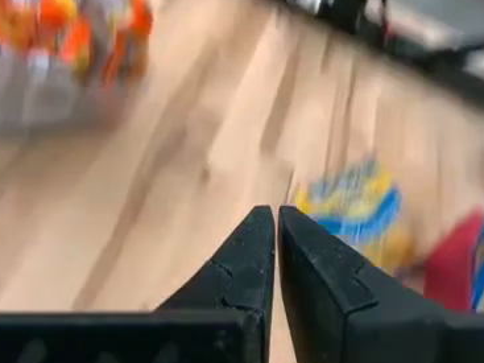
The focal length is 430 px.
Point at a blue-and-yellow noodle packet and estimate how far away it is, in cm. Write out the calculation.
Pixel: (348, 199)
Endpoints: (328, 177), (412, 240)
Span in pixels = √((412 - 328)² + (240 - 177)²) = 105 px
Physical span ≈ 9.6 cm
Distance from the camera = focal length × physical span / span in pixels = 430 × 9.6 / 105 = 39.3 cm
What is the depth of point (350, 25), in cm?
62.9
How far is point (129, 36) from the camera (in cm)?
32.4
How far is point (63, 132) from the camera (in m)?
0.37
